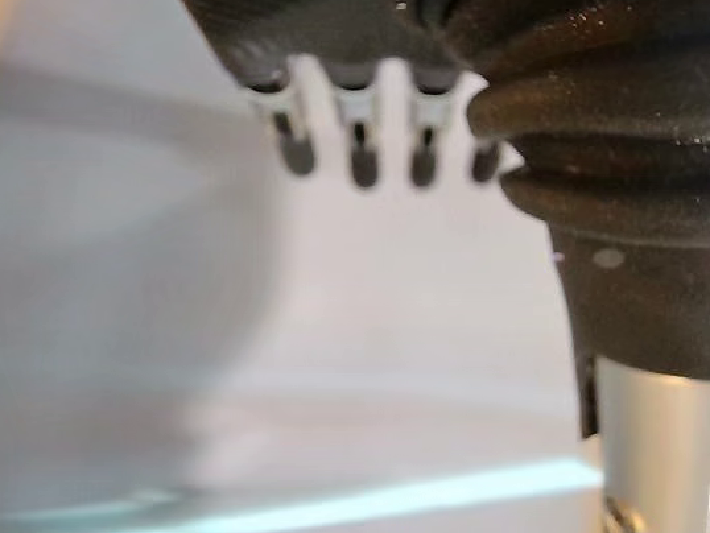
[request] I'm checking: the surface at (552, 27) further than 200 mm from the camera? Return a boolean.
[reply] False
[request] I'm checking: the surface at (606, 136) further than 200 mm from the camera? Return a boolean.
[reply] False
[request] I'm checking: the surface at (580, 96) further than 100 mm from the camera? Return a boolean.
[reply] False
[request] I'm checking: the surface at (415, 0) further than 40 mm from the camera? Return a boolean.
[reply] True
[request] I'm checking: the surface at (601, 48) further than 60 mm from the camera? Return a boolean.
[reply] True
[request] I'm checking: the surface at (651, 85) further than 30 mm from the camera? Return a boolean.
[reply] True
